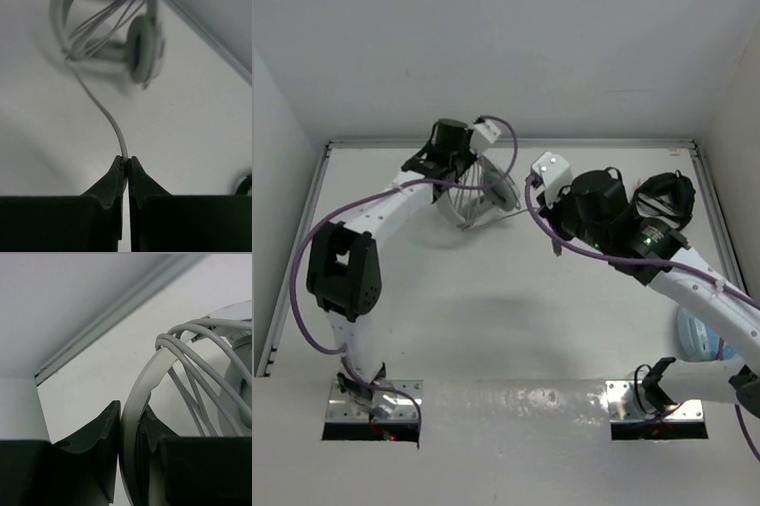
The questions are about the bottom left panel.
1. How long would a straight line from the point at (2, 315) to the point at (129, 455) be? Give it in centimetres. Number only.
41.0
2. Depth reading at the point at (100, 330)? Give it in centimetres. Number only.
44.5
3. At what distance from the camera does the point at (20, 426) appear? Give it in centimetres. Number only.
57.1
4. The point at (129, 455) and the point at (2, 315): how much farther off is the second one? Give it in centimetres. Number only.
29.4
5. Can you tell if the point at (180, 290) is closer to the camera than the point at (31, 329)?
yes
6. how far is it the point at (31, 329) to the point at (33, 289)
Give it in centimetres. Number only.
11.1
